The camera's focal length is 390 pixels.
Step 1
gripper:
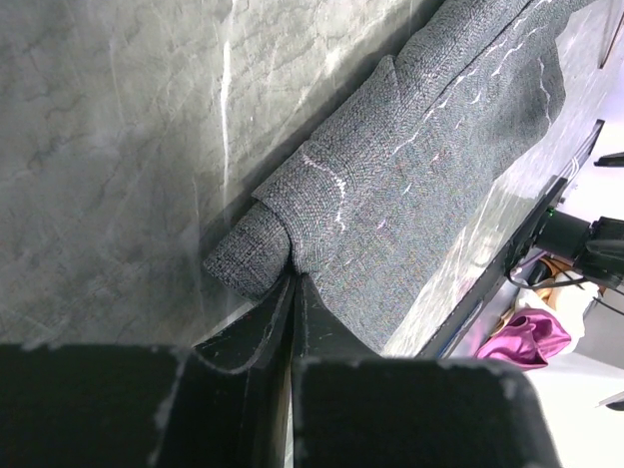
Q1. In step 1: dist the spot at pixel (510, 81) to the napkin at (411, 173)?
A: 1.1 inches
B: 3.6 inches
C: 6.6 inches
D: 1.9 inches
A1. B

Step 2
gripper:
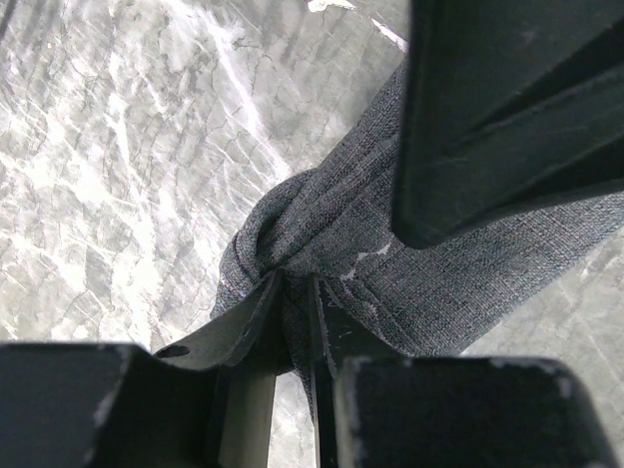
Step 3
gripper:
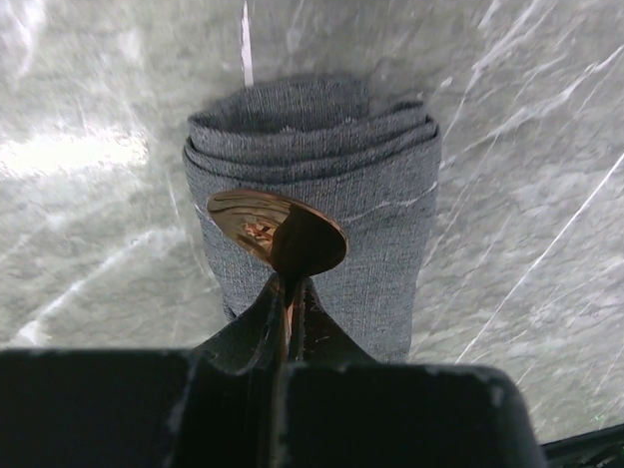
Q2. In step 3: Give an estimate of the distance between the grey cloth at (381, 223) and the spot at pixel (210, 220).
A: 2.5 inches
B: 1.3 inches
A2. A

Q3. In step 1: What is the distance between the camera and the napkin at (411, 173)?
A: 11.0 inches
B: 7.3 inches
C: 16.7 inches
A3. B

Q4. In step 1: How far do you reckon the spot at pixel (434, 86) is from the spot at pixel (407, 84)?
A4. 0.6 inches

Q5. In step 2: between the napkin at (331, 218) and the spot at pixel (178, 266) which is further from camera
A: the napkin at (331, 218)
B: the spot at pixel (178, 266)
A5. B

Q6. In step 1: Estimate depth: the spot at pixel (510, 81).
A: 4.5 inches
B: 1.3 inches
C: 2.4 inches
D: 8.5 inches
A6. D

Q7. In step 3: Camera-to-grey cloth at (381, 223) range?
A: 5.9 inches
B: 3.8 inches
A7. A

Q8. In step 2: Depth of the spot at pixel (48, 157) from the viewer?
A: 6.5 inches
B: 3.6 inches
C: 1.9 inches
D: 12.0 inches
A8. A

